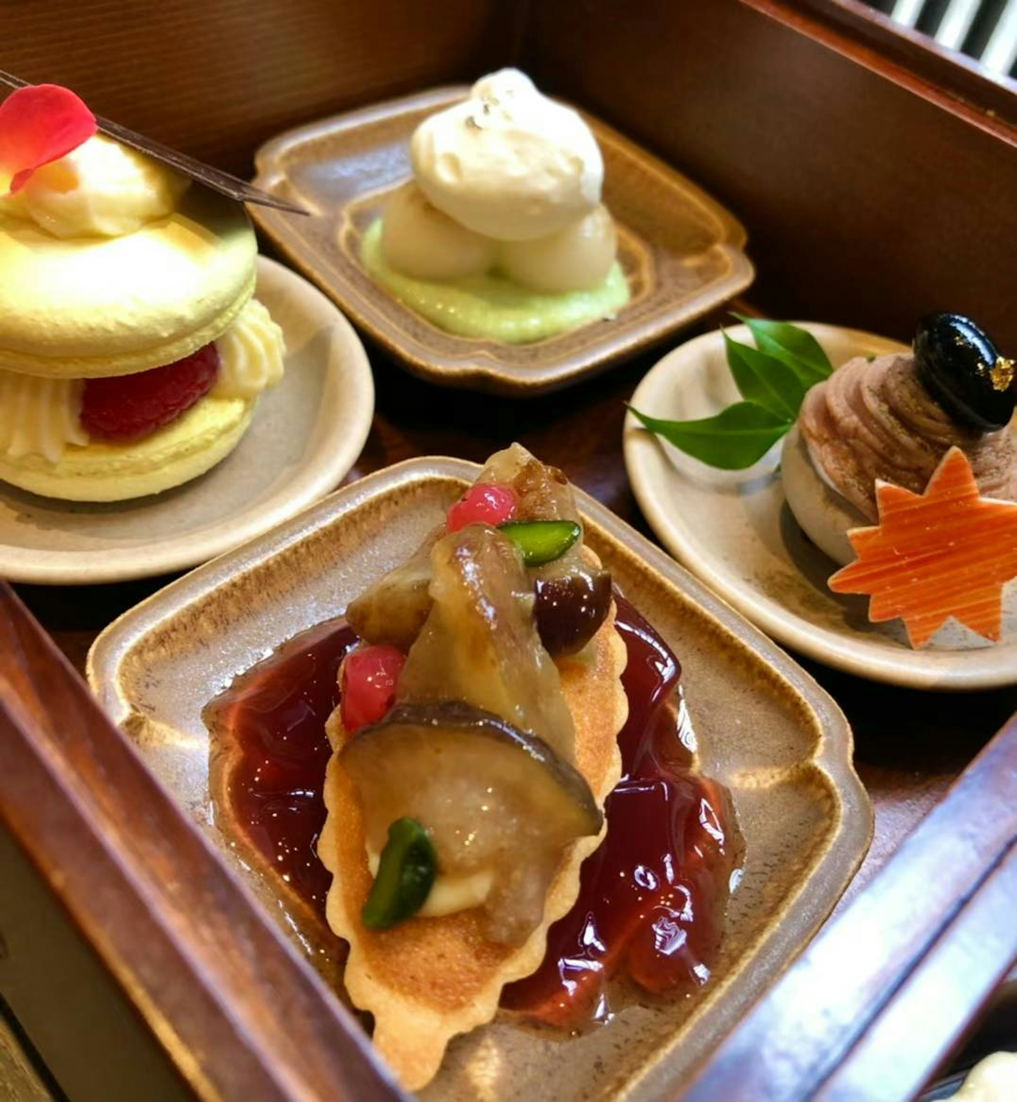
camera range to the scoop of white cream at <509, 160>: 29 centimetres
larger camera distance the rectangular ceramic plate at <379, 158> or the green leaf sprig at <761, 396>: the rectangular ceramic plate
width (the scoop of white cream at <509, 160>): 4 centimetres
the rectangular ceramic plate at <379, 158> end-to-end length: 10 centimetres
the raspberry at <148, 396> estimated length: 2 centimetres
